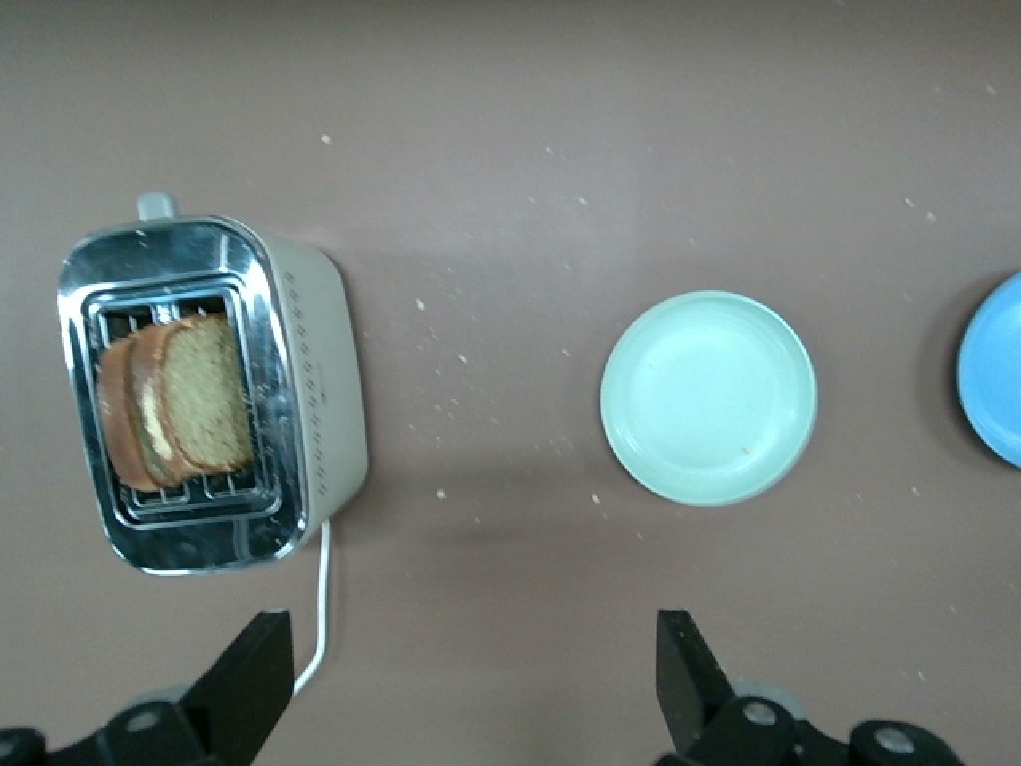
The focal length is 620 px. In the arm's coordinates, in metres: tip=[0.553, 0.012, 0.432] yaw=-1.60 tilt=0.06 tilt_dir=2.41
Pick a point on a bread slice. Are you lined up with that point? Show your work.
Bread slice: pixel (185, 366)
Going straight down, the gripper lands at: (523, 393)
Gap right in the image ≈ -0.214 m
Gap up in the image ≈ 0.050 m
Image right, in the arm's axes = (cos(yaw), sin(yaw)) = (cos(-1.60), sin(-1.60)) = (-0.029, -1.000)
Image up, in the arm's axes = (-sin(yaw), cos(yaw)) = (1.000, -0.029)
Move = gap right × image right + gap up × image up = -0.214 × (-0.029, -1.000) + 0.050 × (1.000, -0.029) = (0.056, 0.213) m
Goal = tip + move = (0.553, 0.012) + (0.056, 0.213) = (0.609, 0.225) m
Length of the move = √(0.056² + 0.213²) = 0.220 m
Lined up (within 0.02 m)? 0.220 ≥ 0.02, so no
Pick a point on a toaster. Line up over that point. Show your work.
Toaster: pixel (165, 267)
Going straight down, the gripper lands at: (523, 393)
Gap right in the image ≈ -0.232 m
Gap up in the image ≈ 0.114 m
Image right, in the arm's axes = (cos(yaw), sin(yaw)) = (cos(-1.60), sin(-1.60)) = (-0.029, -1.000)
Image up, in the arm's axes = (-sin(yaw), cos(yaw)) = (1.000, -0.029)
Move = gap right × image right + gap up × image up = -0.232 × (-0.029, -1.000) + 0.114 × (1.000, -0.029) = (0.121, 0.229) m
Goal = tip + move = (0.553, 0.012) + (0.121, 0.229) = (0.674, 0.241) m
Length of the move = √(0.121² + 0.229²) = 0.259 m
Lined up already (within 0.02 m)? 0.259 ≥ 0.02, so no
